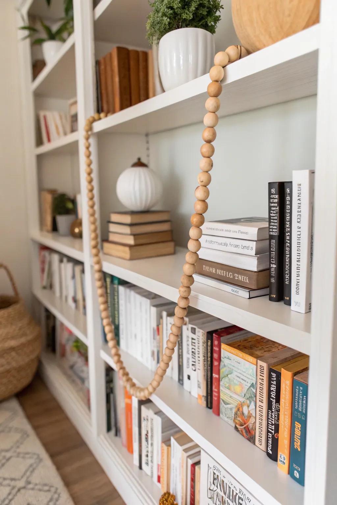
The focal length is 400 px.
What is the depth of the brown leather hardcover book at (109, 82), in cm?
127.2
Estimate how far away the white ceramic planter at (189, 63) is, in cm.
87.9
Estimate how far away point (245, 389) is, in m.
0.878
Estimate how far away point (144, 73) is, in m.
1.256
